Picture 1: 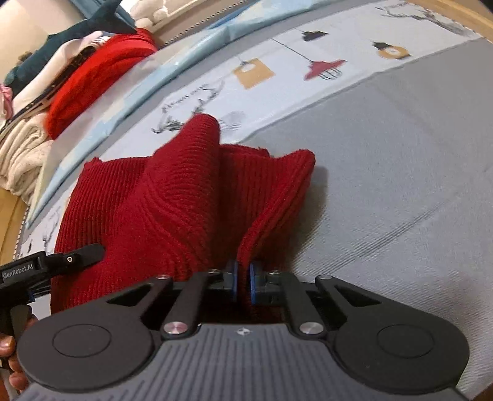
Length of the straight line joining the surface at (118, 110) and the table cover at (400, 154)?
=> 81.0 cm.
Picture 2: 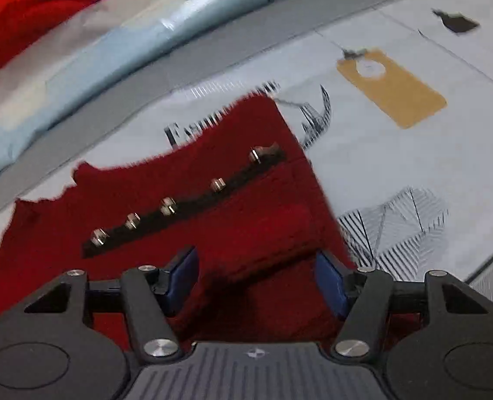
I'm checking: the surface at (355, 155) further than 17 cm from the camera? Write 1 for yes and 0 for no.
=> 1
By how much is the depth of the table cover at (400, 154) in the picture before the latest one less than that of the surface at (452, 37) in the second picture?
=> 10.2 cm.
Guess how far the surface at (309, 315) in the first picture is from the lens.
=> 6.3 cm.
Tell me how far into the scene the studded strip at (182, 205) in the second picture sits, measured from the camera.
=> 22.3 cm.
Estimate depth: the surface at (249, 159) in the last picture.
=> 21.8 cm.
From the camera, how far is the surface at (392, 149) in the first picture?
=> 19.4 cm.
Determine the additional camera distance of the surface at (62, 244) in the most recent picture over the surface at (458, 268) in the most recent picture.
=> 9.0 cm.
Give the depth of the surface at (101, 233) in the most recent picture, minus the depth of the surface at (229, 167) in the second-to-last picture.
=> 5.6 cm.
